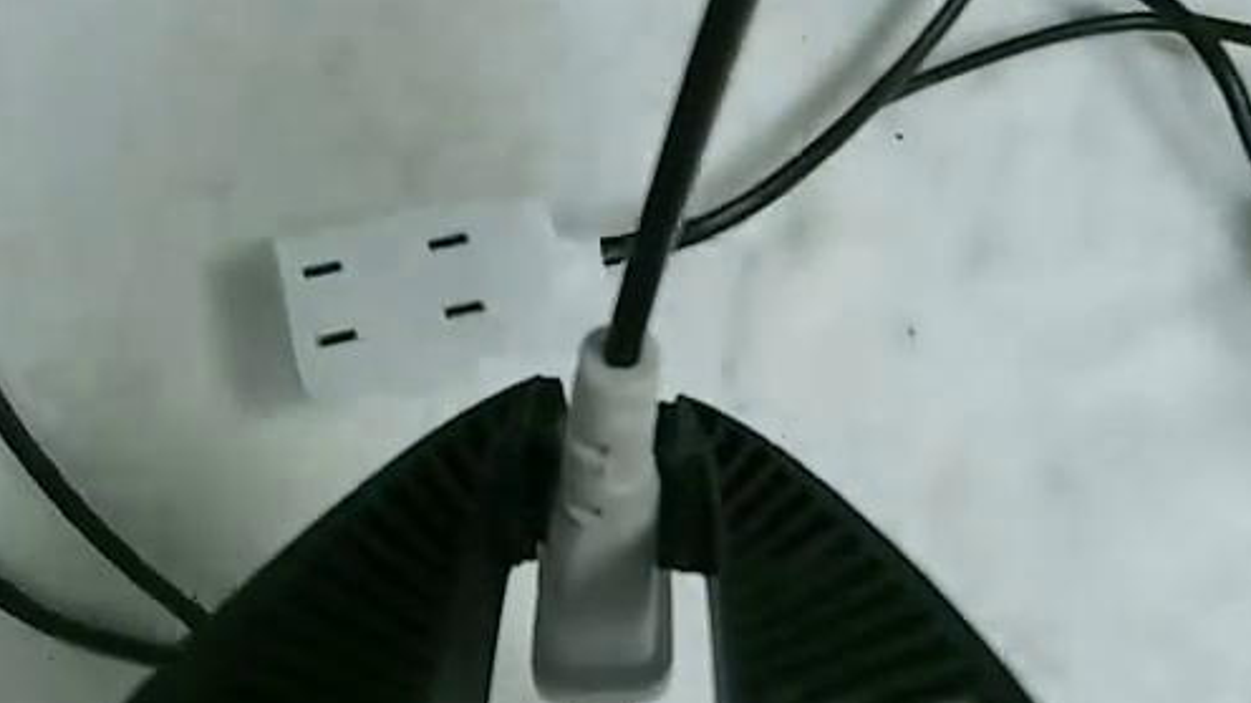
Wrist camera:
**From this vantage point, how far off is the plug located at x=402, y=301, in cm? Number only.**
21.4

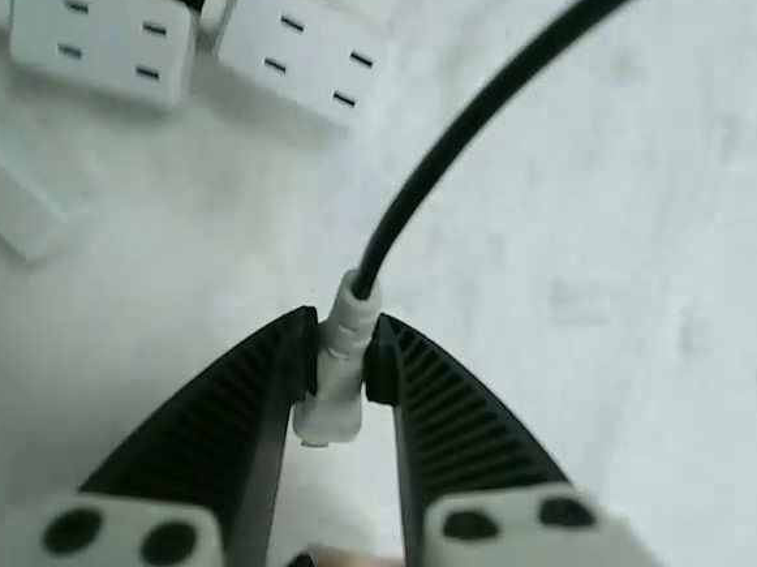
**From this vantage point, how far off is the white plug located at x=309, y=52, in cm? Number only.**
16.9

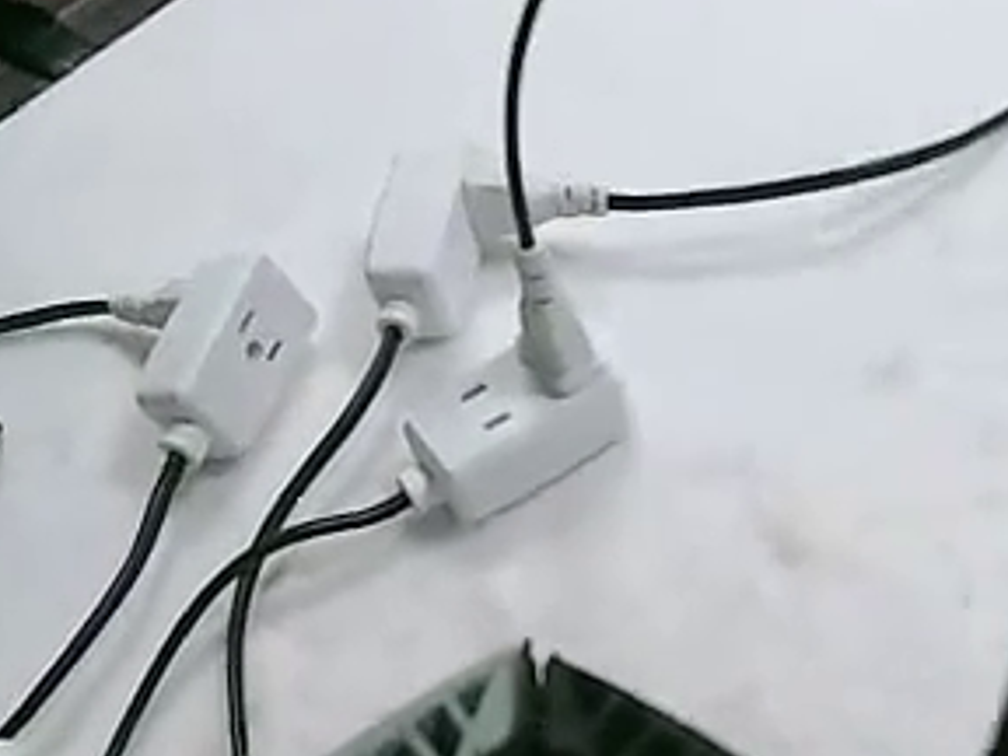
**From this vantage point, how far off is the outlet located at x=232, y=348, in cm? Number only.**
39.6

